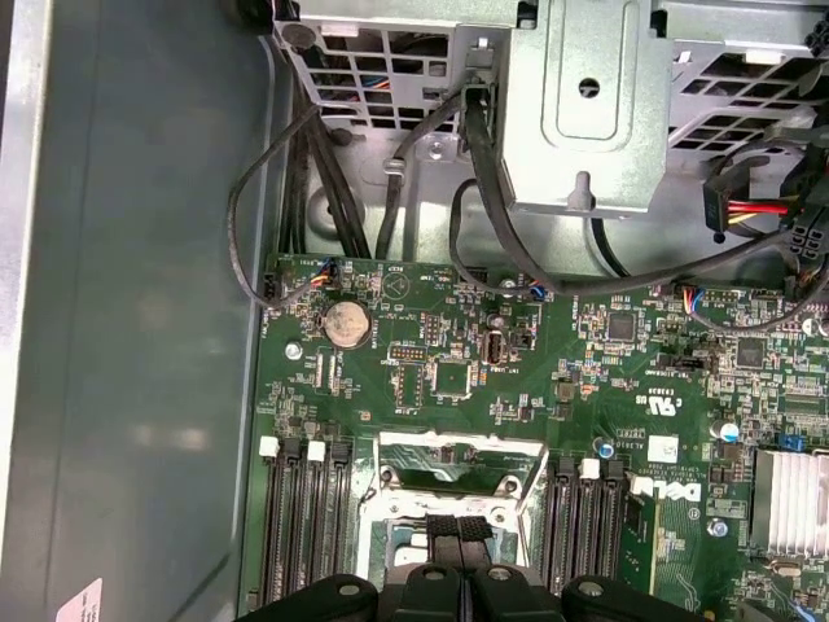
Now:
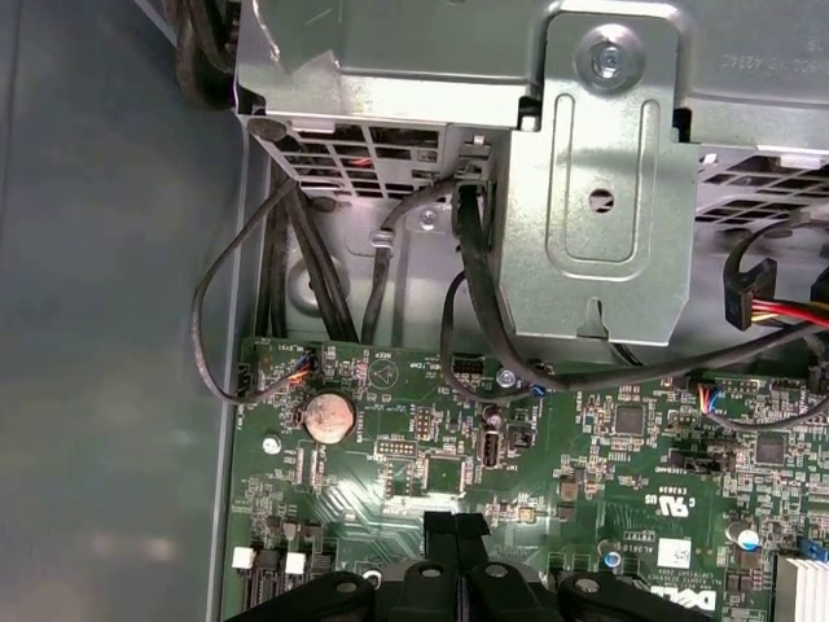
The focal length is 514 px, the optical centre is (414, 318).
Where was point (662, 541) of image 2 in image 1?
[652, 438]
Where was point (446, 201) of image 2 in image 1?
[453, 128]
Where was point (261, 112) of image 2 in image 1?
[295, 17]
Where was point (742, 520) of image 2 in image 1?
[725, 418]
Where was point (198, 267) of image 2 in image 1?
[233, 174]
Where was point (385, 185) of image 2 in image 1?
[398, 111]
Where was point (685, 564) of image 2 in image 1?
[673, 459]
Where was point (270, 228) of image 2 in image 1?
[291, 158]
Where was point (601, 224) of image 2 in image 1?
[589, 108]
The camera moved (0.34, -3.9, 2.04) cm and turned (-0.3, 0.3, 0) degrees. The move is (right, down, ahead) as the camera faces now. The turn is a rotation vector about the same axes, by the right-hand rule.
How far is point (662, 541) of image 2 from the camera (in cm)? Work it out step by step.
Same point in image 1: (652, 438)
Lens distortion: small
With the camera's turn undone = (652, 438) rotated by (0.3, -0.3, 0) degrees = (648, 435)
Disparity in y = 435 − 541 = -106 px
Pixels from centre = 435 − 318 = 117 px
Depth = (focal length × move down − pixels from centre × move ahead) ÷ disparity = (514 × (-3.9) − 117 × 2.04) ÷ (-106) = (-2004.6 − 238.68) ÷ (-106) = -2243.28 ÷ (-106) = 21.2 cm
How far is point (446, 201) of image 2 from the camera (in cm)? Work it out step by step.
Same point in image 1: (453, 128)
Lens distortion: small
With the camera's turn undone = (453, 128) rotated by (0.3, -0.3, 0) degrees = (450, 125)
Disparity in y = 125 − 201 = -76 px
Pixels from centre = 125 − 318 = -193 px
Depth = (focal length × move down − pixels from centre × move ahead) ÷ disparity = (514 × (-3.9) − (-193) × 2.04) ÷ (-76) = (-2004.6 − (-393.72)) ÷ (-76) = -1610.88 ÷ (-76) = 21.2 cm
